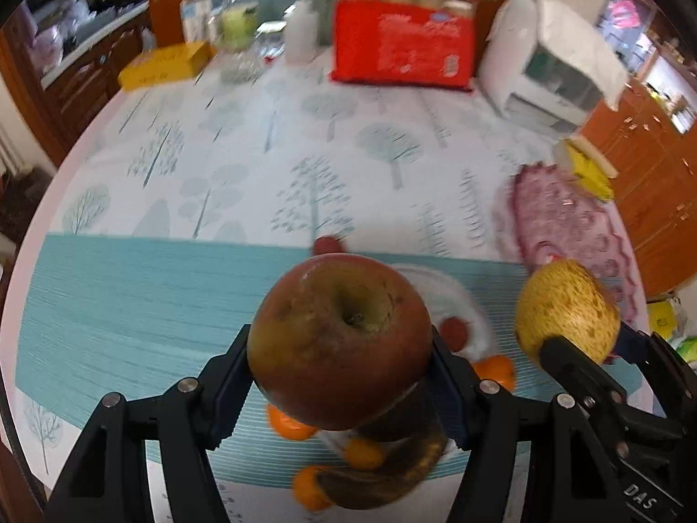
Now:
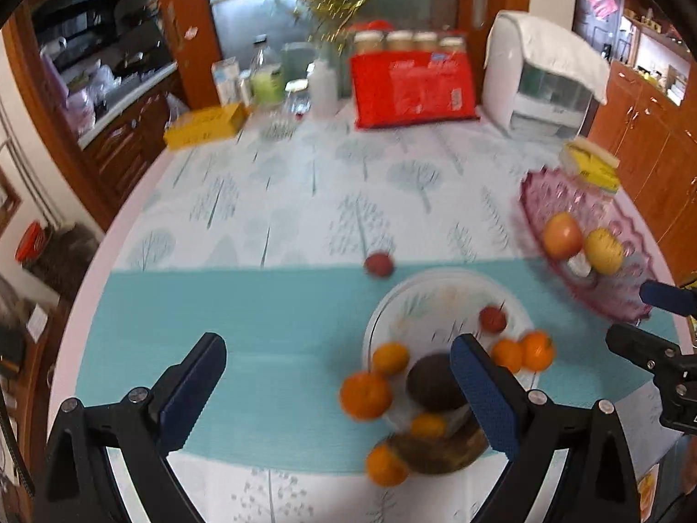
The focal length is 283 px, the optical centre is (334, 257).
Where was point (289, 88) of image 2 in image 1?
[262, 28]
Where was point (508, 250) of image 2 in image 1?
[484, 250]
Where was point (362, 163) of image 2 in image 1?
[330, 121]
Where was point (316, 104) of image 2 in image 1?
[289, 49]
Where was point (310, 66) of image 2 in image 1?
[291, 7]
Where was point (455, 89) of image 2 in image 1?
[451, 55]
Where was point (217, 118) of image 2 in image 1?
[177, 57]
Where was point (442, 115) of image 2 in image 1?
[430, 80]
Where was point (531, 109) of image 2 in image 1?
[532, 94]
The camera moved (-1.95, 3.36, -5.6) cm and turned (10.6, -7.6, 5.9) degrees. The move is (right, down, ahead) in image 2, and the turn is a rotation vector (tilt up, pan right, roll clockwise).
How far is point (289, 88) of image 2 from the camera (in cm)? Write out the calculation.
In image 1: (262, 28)
Lens distortion: too large to triangulate
Depth ≈ 56.0 cm
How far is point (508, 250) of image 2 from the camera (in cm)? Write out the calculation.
In image 1: (484, 250)
Lens distortion: too large to triangulate
Depth ≈ 33.0 cm
